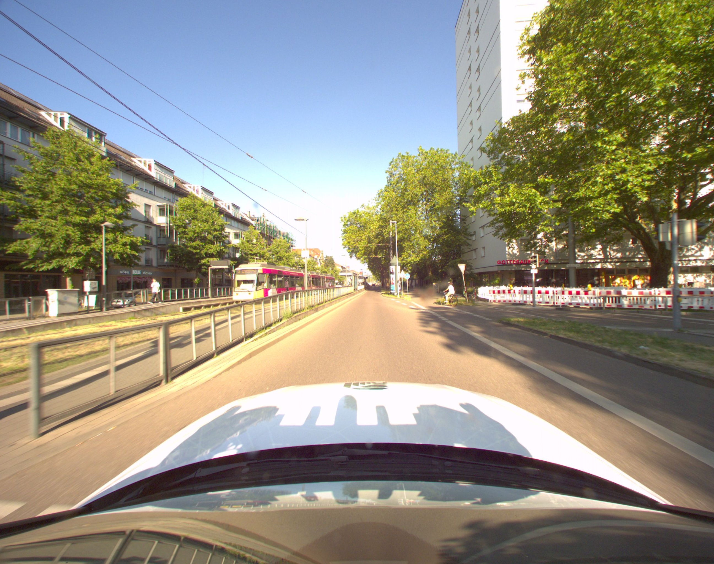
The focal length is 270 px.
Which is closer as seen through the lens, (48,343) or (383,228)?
(48,343)

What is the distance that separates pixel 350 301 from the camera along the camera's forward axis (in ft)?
84.1

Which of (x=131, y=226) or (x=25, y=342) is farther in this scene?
(x=131, y=226)

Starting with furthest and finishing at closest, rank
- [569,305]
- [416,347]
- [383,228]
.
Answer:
[383,228] > [569,305] > [416,347]

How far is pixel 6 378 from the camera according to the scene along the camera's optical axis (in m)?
4.83

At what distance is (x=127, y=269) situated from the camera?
81.8 feet

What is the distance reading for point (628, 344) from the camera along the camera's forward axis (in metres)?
5.94

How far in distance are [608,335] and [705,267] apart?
37.5 meters

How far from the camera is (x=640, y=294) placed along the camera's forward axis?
1373 centimetres

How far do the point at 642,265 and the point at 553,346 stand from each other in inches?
1261

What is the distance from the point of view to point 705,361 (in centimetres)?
464

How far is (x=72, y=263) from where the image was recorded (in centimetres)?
1975

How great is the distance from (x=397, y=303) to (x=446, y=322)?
39.3 ft

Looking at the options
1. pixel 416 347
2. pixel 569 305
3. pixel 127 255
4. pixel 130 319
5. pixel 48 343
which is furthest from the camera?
pixel 127 255

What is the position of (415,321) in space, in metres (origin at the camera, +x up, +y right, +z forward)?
(-1.76, 2.30, 11.52)

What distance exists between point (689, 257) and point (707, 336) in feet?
112

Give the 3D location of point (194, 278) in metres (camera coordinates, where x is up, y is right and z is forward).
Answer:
(0.27, -26.22, 41.90)

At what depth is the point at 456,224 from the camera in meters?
38.4

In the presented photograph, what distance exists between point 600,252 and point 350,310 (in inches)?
1169

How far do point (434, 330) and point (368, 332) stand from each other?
228 centimetres

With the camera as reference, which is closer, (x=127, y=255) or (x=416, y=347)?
(x=416, y=347)

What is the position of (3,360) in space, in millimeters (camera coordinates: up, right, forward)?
(-1837, -8369, 6230)

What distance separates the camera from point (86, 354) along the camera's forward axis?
21.6 feet
